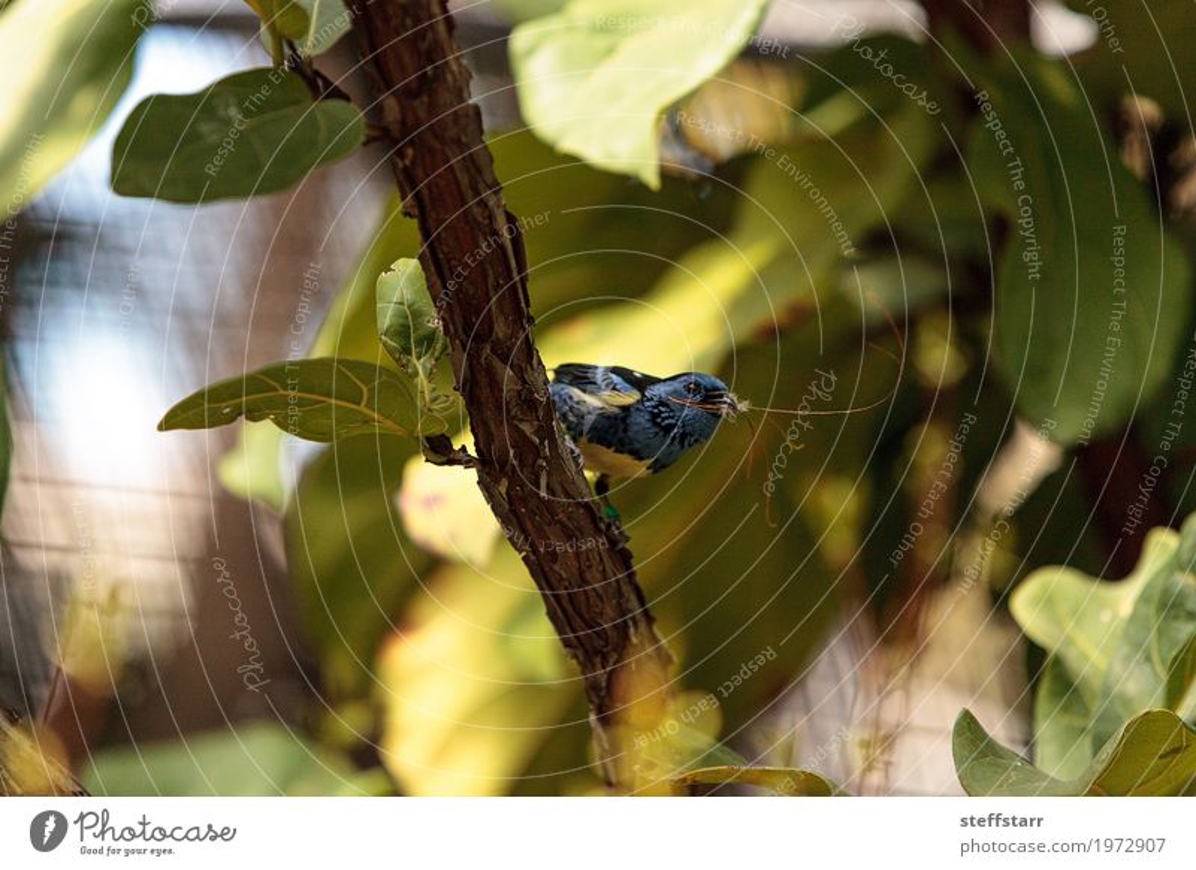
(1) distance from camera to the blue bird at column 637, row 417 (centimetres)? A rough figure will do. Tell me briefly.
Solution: Around 77 centimetres.
